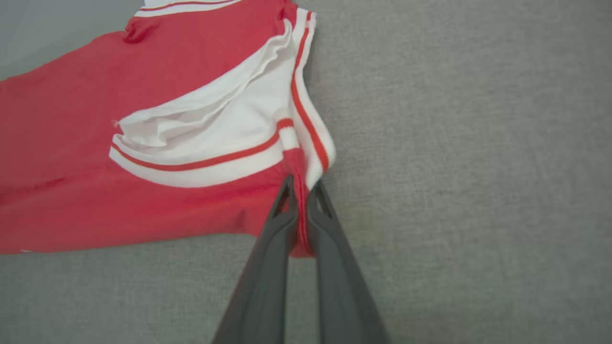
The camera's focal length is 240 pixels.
In the comparison between point (412,254) and point (519,27), the closer to the camera is point (412,254).
From the viewpoint of this photo, point (425,27) is 0.157 meters away.
Looking at point (454,290) and point (226,176), the camera sits closer to point (454,290).
